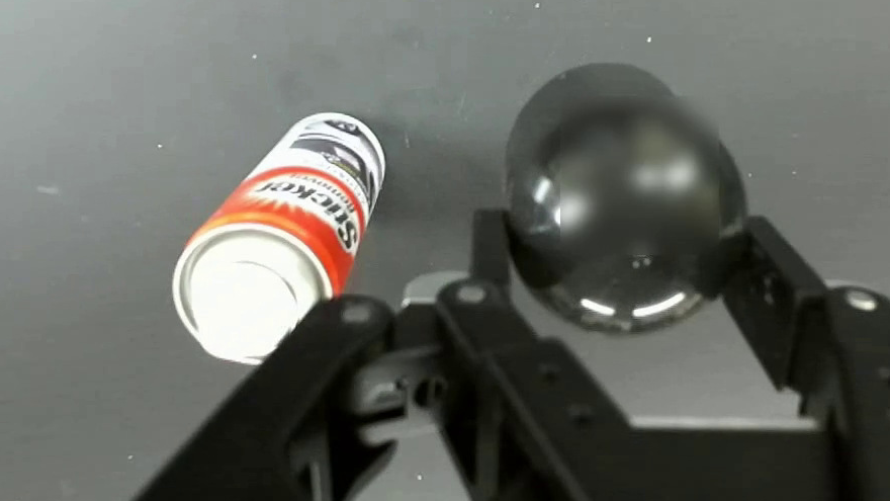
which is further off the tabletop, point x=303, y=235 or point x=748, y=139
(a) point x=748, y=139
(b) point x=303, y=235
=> b
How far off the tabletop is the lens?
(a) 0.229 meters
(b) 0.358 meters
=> b
